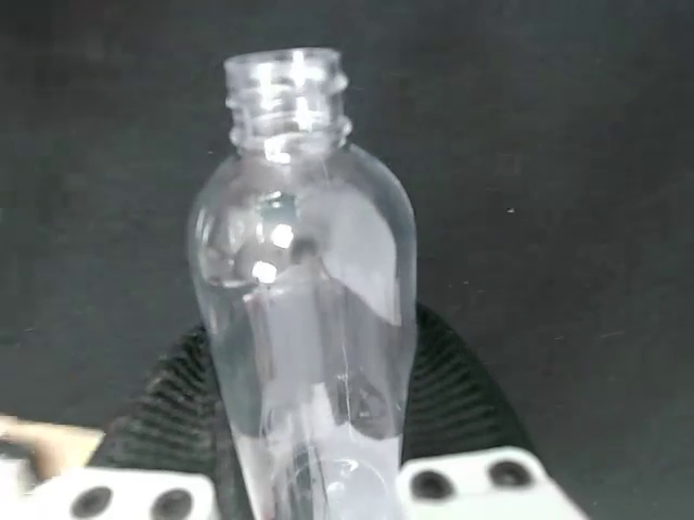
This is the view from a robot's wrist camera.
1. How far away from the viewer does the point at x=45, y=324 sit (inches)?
6.2
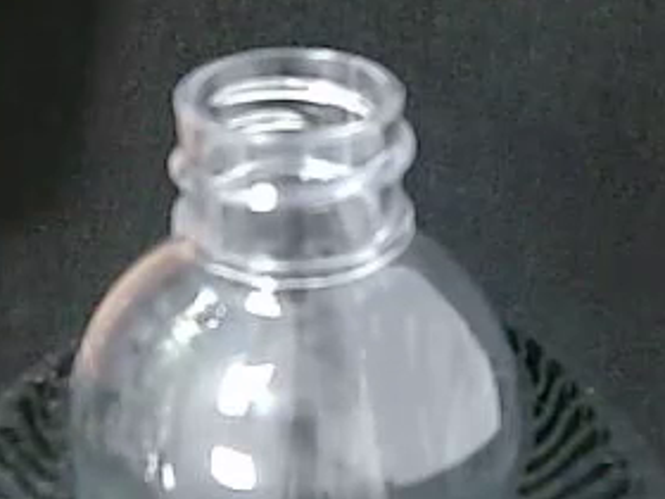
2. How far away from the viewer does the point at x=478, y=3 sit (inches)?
10.2
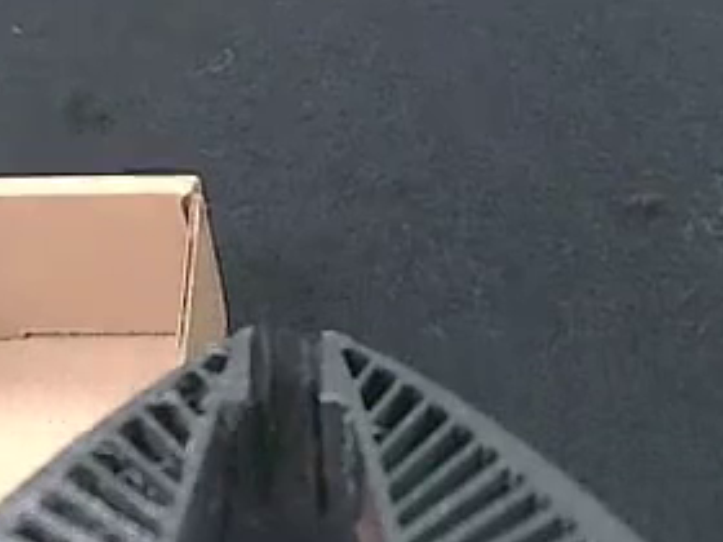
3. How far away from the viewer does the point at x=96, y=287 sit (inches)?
10.7
